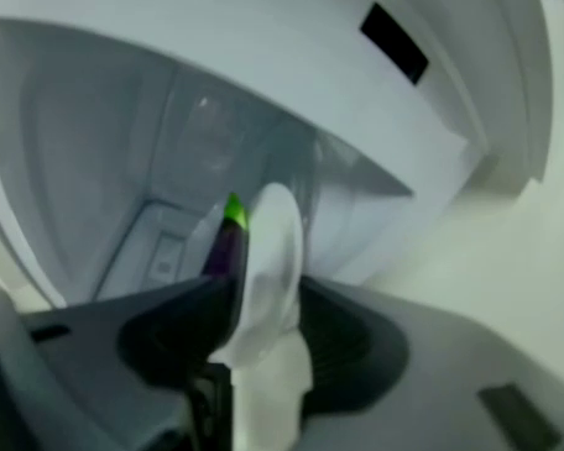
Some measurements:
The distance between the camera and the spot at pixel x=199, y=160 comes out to 29 centimetres.
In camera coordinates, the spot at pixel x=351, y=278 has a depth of 11 centimetres.
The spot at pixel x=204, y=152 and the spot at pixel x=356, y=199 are 28 centimetres apart.
